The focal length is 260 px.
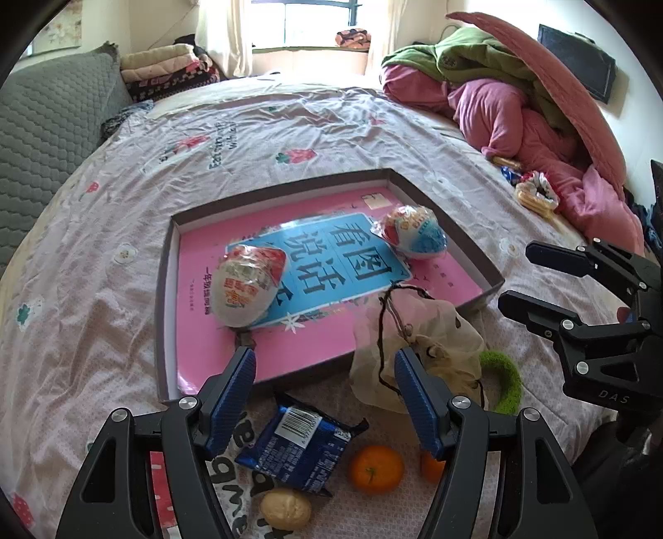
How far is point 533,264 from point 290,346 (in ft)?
1.110

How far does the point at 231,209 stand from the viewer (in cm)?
29.2

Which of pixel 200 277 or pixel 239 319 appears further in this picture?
pixel 200 277

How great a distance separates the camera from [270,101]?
0.619 meters

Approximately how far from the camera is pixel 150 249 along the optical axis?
0.868 ft

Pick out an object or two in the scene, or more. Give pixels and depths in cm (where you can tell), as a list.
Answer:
- walnut [286,508]
- gauzy drawstring pouch [414,344]
- shallow box tray [164,290]: 20.5 cm
- mandarin [376,469]: 13.1 cm
- bed [290,137]: 45.8 cm
- dark blue snack packet [298,450]: 13.4 cm

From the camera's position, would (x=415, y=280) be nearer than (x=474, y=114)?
Yes

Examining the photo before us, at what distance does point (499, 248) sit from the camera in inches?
11.34

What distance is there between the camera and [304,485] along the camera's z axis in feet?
0.398

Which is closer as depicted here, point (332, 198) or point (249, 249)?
point (249, 249)

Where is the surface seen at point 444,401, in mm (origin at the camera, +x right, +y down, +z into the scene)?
(41, 41, 76)

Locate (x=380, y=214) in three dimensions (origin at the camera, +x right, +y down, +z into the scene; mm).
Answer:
(65, -87, 305)

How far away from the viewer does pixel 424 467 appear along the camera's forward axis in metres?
0.135

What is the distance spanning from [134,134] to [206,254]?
2.287ft

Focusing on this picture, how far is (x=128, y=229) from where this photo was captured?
27.4cm

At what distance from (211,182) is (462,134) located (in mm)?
710

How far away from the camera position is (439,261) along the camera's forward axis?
254 mm

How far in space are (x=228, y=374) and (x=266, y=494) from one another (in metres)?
0.108
